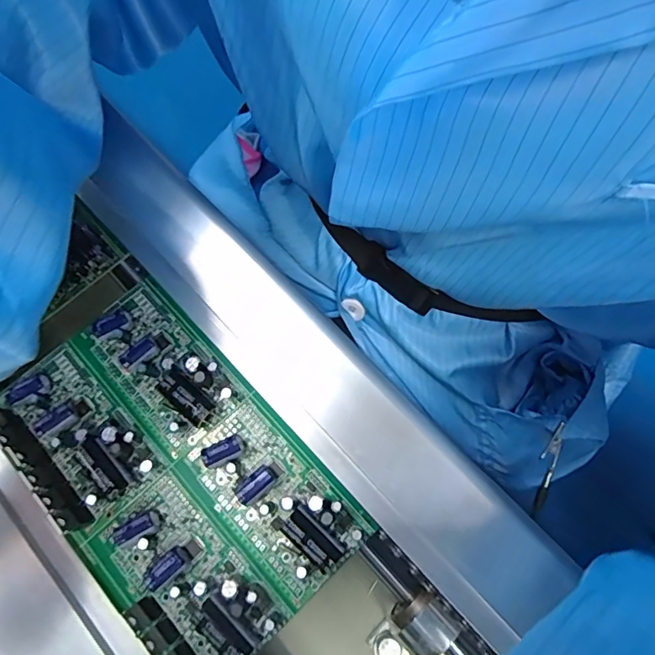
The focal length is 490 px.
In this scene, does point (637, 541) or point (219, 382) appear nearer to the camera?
point (219, 382)

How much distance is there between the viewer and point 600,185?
6.77 inches

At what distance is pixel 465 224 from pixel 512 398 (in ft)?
0.66

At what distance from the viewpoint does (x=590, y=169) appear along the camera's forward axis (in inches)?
6.70

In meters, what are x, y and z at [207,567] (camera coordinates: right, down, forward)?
(-0.050, 0.101, 0.207)

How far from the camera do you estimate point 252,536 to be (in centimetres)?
21.0

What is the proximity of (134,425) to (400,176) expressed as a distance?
0.580 feet

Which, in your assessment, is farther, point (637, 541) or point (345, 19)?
point (637, 541)

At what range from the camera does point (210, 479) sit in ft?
0.72

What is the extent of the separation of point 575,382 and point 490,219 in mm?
188

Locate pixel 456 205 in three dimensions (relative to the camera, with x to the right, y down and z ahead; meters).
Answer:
(0.065, -0.062, 0.246)

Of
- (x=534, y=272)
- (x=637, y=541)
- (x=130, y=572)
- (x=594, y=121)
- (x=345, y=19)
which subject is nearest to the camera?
(x=594, y=121)

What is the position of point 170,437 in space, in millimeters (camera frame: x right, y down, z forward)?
(-71, 50, 225)

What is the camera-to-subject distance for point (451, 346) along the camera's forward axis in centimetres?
34.8

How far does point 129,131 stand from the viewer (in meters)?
0.27

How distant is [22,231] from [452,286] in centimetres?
21.1

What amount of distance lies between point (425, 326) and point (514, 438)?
0.13 metres

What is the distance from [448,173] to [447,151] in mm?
13

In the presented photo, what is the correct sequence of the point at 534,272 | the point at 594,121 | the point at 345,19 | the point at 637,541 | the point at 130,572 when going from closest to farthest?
the point at 594,121 < the point at 345,19 < the point at 130,572 < the point at 534,272 < the point at 637,541

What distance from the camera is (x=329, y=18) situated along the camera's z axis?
18.7 cm

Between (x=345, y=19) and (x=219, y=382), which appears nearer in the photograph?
(x=345, y=19)

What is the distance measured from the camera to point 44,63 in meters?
0.21

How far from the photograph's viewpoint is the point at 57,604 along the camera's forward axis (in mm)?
214
